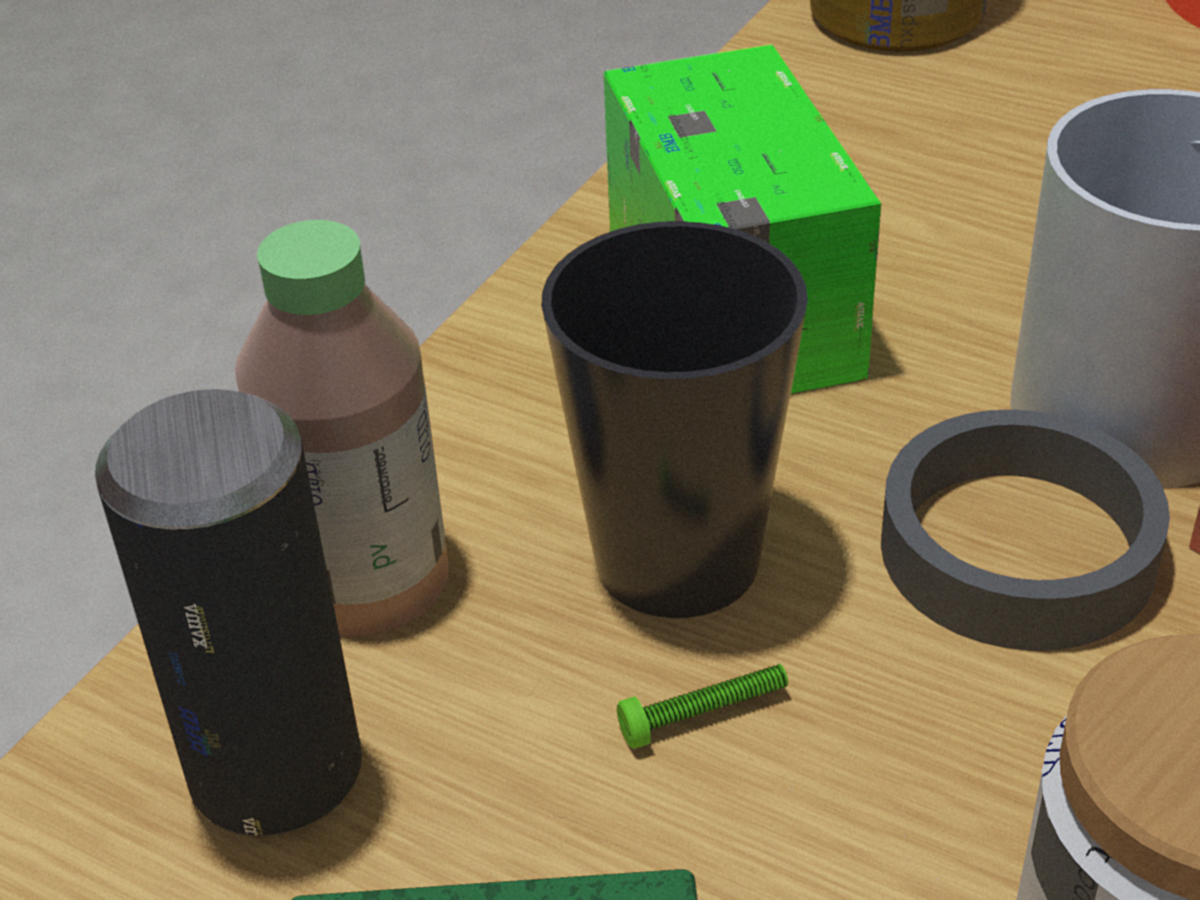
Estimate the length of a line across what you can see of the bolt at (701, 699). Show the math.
Actual span ≈ 5.6 cm
Endpoints: (620, 727), (785, 672)
Span in the image = √((785 − 620)² + (727 − 672)²) = 174 px
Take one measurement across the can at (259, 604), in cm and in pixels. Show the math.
Actual span ≈ 5.1 cm
Endpoints: (143, 640), (329, 584)
Span in the image = √((329 − 143)² + (640 − 584)²) = 194 px
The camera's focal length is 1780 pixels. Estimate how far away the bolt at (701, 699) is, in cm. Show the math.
Depth = focal length × actual span ÷ span in the image = 1780 × 5.6 ÷ 174 = 57.3 cm
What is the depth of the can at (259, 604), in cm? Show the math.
Depth = focal length × actual span ÷ span in the image = 1780 × 5.1 ÷ 194 = 46.8 cm
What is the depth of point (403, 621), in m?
0.590
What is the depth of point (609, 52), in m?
2.365
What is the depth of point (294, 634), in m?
0.479
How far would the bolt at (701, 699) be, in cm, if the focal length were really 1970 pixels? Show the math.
Depth = focal length × actual span ÷ span in the image = 1970 × 5.6 ÷ 174 = 63.4 cm
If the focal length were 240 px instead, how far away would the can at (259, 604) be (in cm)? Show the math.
Depth = focal length × actual span ÷ span in the image = 240 × 5.1 ÷ 194 = 6.3 cm
